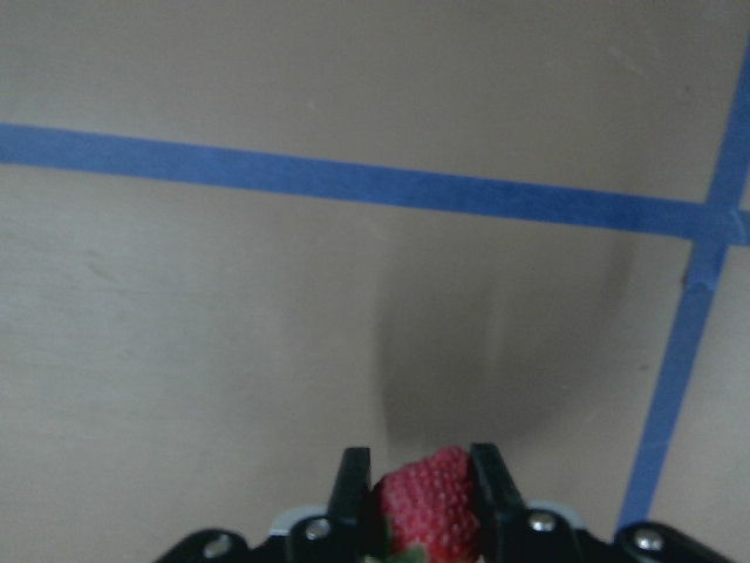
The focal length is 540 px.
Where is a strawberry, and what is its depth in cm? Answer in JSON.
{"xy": [423, 499], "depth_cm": 12.6}
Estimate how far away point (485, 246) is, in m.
0.152
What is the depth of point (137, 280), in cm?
15.1
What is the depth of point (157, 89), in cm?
13.7
